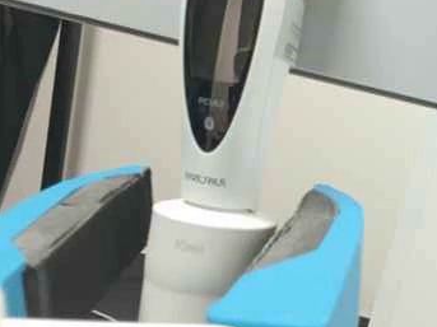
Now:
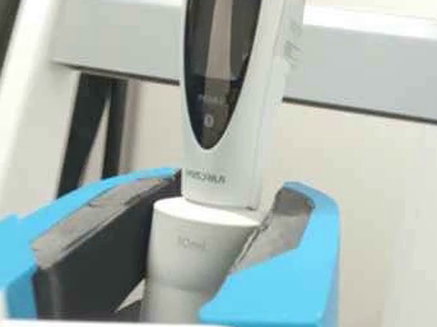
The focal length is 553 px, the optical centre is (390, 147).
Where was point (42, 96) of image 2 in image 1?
out of view
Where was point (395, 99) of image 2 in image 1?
out of view
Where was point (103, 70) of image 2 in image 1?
[20, 2]
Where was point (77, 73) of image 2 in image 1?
out of view
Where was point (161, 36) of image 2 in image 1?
out of view
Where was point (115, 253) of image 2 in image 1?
on the gripper
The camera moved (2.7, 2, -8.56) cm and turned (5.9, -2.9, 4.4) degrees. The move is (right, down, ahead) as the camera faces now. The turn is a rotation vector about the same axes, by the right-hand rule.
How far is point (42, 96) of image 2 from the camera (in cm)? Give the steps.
Same point in image 1: out of view, so can't triangulate
Depth by eye ~ 29.8 cm
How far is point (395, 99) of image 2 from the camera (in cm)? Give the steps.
Same point in image 1: out of view, so can't triangulate
Depth by eye ~ 26.8 cm
